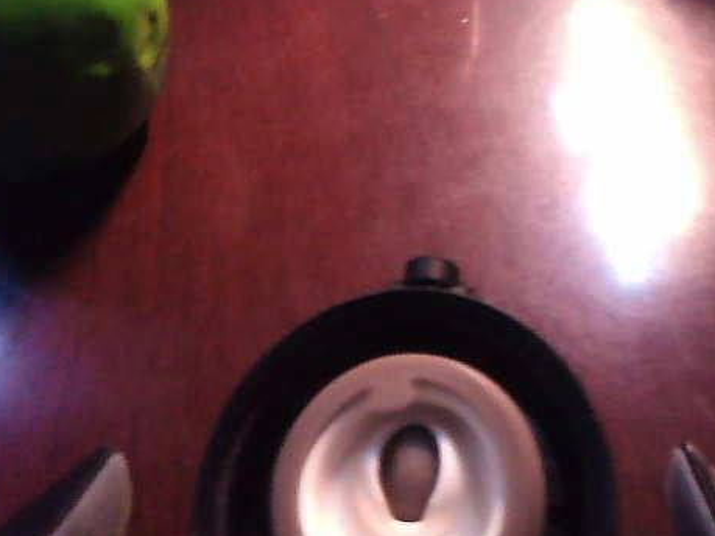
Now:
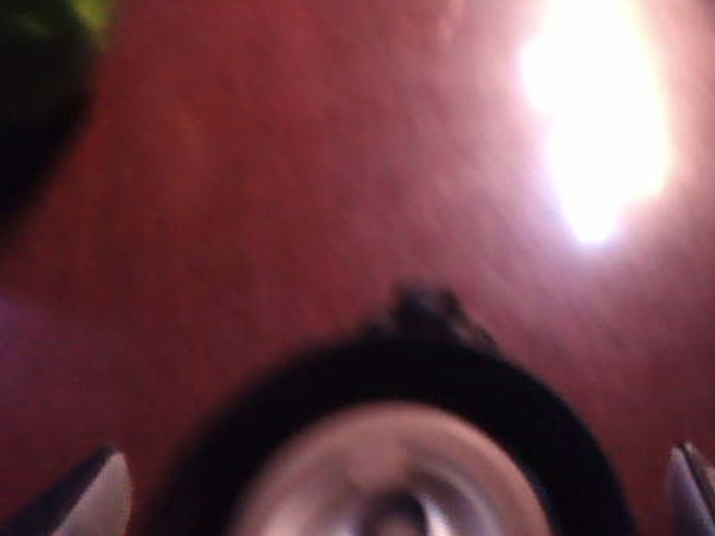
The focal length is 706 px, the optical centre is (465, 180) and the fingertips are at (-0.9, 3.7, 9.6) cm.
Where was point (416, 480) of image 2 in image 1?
[429, 411]
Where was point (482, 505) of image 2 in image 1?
[484, 431]
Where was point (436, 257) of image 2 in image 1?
[447, 252]
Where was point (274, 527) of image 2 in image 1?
[314, 457]
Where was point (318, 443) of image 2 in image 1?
[347, 384]
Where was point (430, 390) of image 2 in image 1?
[441, 342]
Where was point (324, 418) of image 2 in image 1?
[352, 367]
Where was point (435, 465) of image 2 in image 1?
[445, 398]
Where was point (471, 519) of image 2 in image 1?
[475, 445]
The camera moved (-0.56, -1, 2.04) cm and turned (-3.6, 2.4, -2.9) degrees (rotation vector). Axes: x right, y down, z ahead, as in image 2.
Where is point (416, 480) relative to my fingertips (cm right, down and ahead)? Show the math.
In image 1: (429, 411)
Lens distortion: small
With the camera's turn undone = (429, 411) rotated by (3.6, -2.4, 2.9) degrees = (390, 361)
Disparity in y = 361 - 480 = -119 px
Pixels from centre = 361 - 180 = 181 px
Depth = (focal length * move down - pixels from centre * move ahead) / disparity = (706 * (-1) - 181 * 2.04) / (-119) = (-706 - 369.24) / (-119) = -1075.24 / (-119) = 9.0 cm
Right of the camera = (x - centre x) * depth / focal length = (416 - 465) * 9.0 / 706 = -0.6 cm
Down from the camera = (y - centre y) * depth / focal length = (480 - 180) * 9.0 / 706 = 3.8 cm
Offset = (right, down, depth) - fingertips = (-0.6, 3.8, 9.0) - (-0.9, 3.7, 9.6) = (0.3, 0.1, -0.6) cm
Between the fingers? yes
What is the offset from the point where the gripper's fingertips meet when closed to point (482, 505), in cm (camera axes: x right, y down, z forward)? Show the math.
In image 1: (484, 431)
Lens distortion: small
With the camera's turn undone = (484, 431) rotated by (3.6, -2.4, 2.9) degrees = (443, 382)
Disparity in y = 382 - 505 = -123 px
Pixels from centre = 382 - 180 = 202 px
Depth = (focal length * move down - pixels from centre * move ahead) / disparity = (706 * (-1) - 202 * 2.04) / (-123) = (-706 - 412.08) / (-123) = -1118.08 / (-123) = 9.1 cm
Right of the camera = (x - centre x) * depth / focal length = (482 - 465) * 9.1 / 706 = 0.2 cm
Down from the camera = (y - centre y) * depth / focal length = (505 - 180) * 9.1 / 706 = 4.2 cm
Offset = (right, down, depth) - fingertips = (0.2, 4.2, 9.1) - (-0.9, 3.7, 9.6) = (1.1, 0.5, -0.5) cm
Between the fingers? yes
